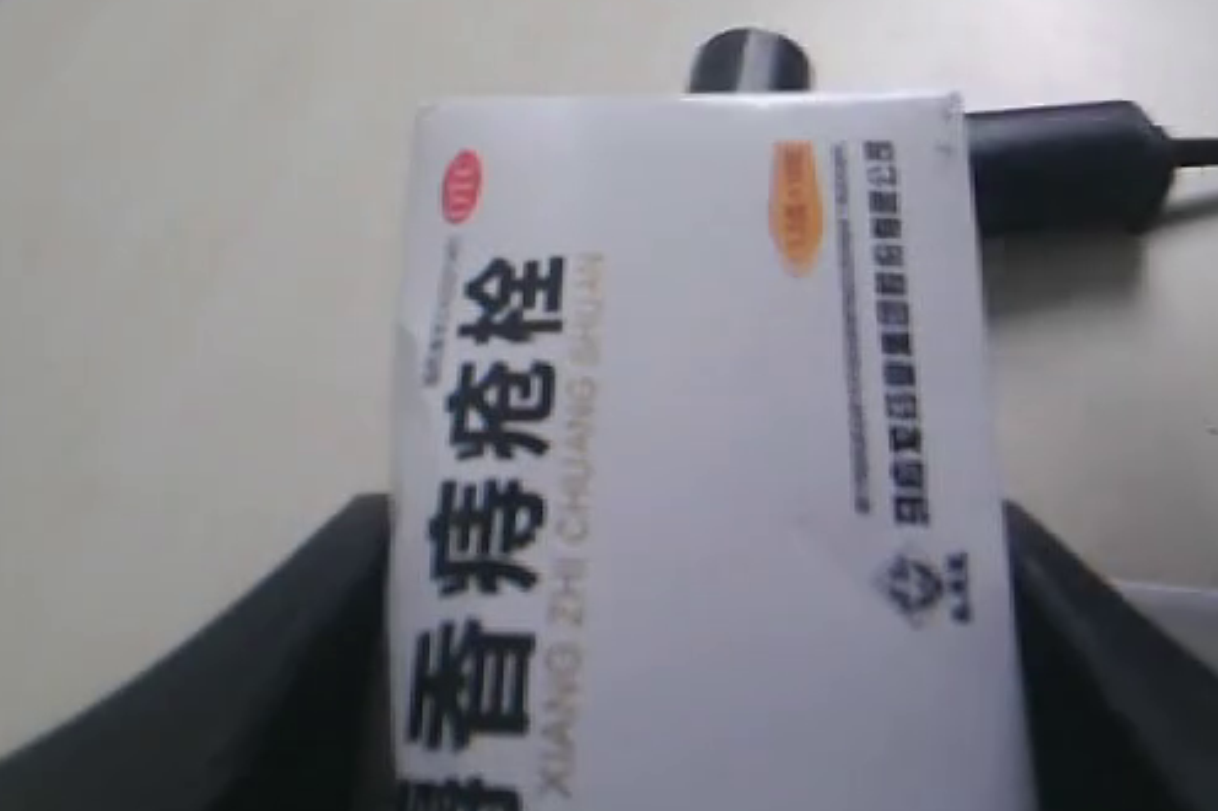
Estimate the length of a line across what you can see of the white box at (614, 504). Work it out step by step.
Physical size ~ 4.8 cm
Edge pixels: (391, 508), (997, 498)
Size in the image = sqrt((997 - 391)**2 + (508 - 498)**2) = 606 px
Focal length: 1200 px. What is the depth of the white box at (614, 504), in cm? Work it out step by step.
Depth = focal length * physical size / size in the image = 1200 * 4.8 / 606 = 9.5 cm
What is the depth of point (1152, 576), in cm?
28.8
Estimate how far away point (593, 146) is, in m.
0.109
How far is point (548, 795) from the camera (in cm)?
6.8
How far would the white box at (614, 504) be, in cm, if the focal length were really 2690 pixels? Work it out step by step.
Depth = focal length * physical size / size in the image = 2690 * 4.8 / 606 = 21.3 cm
